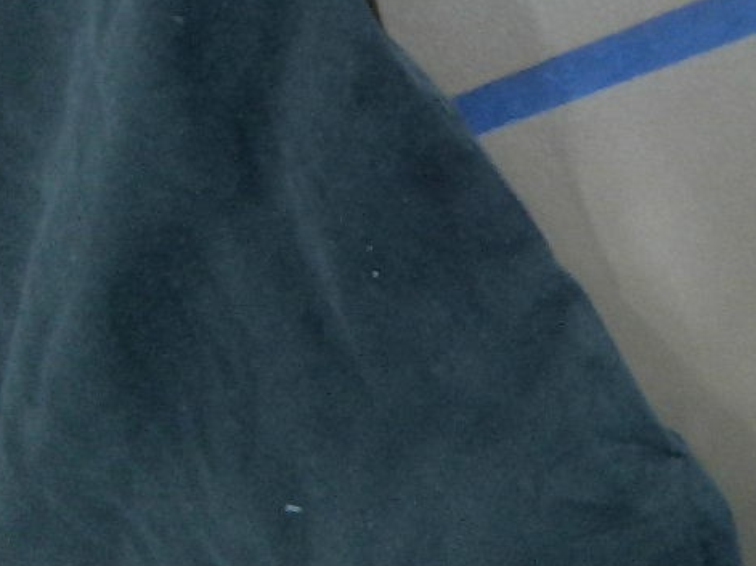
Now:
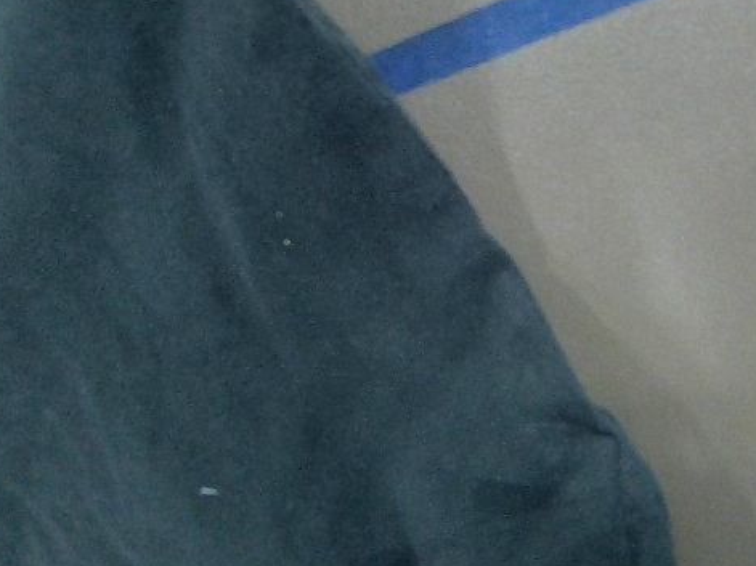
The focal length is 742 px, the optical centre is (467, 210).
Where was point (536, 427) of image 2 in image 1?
[610, 445]
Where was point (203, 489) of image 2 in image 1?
[287, 506]
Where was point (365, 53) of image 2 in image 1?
[449, 97]
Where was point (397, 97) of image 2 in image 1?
[479, 137]
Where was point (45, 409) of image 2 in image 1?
[140, 423]
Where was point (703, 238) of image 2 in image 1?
out of view
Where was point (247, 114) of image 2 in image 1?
[340, 152]
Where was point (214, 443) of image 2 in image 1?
[301, 456]
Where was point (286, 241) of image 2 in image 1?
[375, 272]
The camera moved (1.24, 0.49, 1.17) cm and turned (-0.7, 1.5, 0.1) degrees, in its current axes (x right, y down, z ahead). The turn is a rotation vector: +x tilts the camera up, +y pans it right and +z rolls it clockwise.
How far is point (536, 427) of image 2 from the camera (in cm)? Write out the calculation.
Match in image 1: (610, 445)
Lens distortion: small
Corrected for the turn = (610, 445) rotated by (0.7, -1.5, -0.1) degrees = (590, 434)
Parallax in x = 590 - 536 = 54 px
Pixels from centre = 590 - 467 = 123 px
Depth = (focal length * move right - pixels from centre * move ahead) / parallax = (742 * 1.24 - 123 * 1.17) / 54 = (920.08 - 143.91) / 54 = 776.17 / 54 = 14.4 cm
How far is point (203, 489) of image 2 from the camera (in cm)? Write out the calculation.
Match in image 1: (287, 506)
Lens distortion: small
Corrected for the turn = (287, 506) rotated by (0.7, -1.5, -0.1) degrees = (268, 498)
Parallax in x = 268 - 203 = 65 px
Pixels from centre = 268 - 467 = -199 px
Depth = (focal length * move right - pixels from centre * move ahead) / parallax = (742 * 1.24 - (-199) * 1.17) / 65 = (920.08 - (-232.83)) / 65 = 1152.91 / 65 = 17.7 cm
